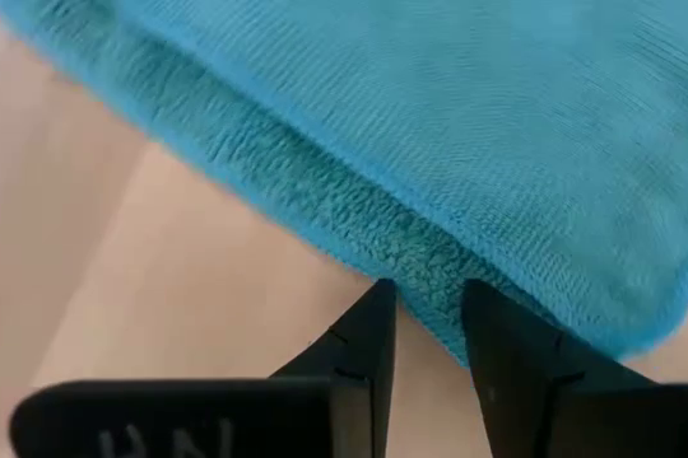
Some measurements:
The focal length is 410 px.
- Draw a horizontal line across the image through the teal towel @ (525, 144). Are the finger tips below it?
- Yes.
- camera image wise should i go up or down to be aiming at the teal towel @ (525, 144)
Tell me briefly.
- In the picture, up.
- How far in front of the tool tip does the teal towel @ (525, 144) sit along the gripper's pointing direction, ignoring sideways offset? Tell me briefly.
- Approximately 0.6 inches.
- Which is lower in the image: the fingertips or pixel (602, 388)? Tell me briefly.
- Pixel (602, 388) is lower in the image.
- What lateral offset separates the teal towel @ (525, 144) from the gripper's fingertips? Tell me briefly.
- About 1.0 inches to the right.
